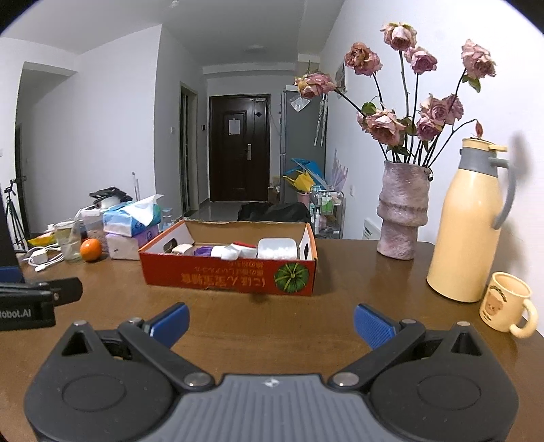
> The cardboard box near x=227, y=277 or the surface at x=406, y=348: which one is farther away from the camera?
the cardboard box near x=227, y=277
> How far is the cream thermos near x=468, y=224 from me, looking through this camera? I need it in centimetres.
about 35.8 cm
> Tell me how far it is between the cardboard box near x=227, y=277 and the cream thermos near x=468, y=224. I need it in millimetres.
about 449 mm
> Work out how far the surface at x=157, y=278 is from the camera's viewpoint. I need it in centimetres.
about 45.0 cm
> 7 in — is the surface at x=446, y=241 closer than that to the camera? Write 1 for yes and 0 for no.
0
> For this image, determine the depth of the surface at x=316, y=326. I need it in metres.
about 0.362 m
